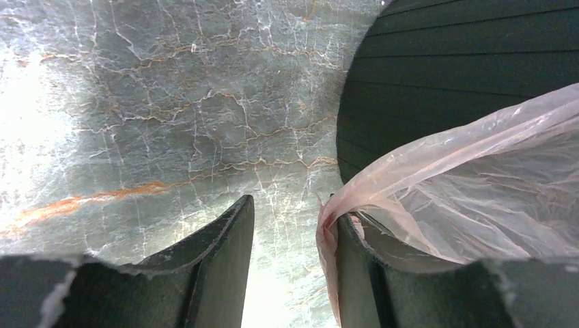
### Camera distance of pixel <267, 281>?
7 inches

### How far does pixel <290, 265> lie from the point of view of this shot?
8 inches

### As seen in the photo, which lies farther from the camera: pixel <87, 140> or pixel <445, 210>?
Pixel <445, 210>

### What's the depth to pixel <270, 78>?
6 inches

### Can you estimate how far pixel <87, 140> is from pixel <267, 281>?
5 inches

